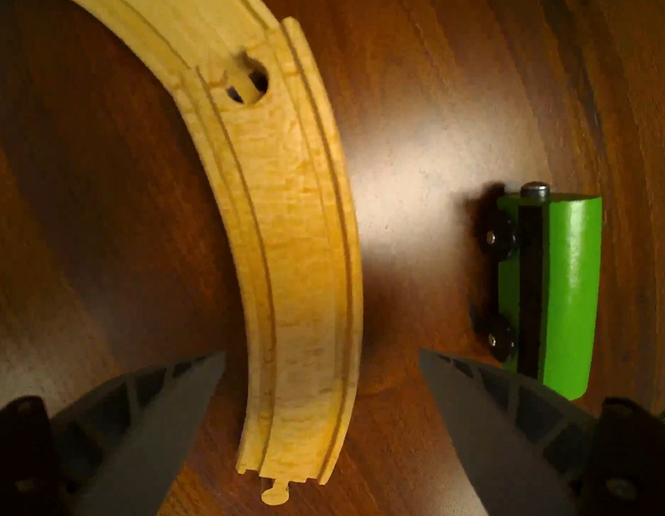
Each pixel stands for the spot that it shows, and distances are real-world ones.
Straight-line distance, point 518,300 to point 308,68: 106 mm.
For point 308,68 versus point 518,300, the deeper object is point 518,300.
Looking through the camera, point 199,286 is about 125 mm away.
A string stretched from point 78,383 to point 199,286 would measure 70 mm.
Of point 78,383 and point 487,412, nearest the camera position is point 487,412.
